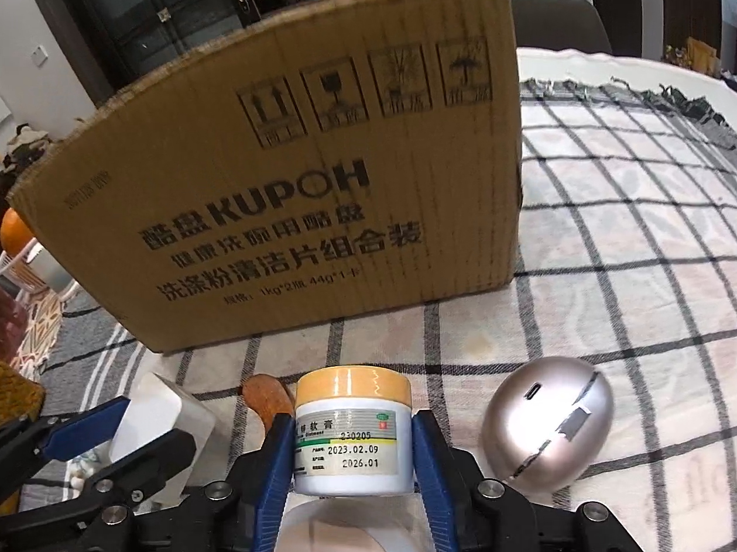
- Is the small jar small enough across to fit a 0.02 m opening? Format: JSON
- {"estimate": false}
- Which of these is closer to the viewer: the small jar or the checked cloth? Format: JSON
- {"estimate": "small jar"}
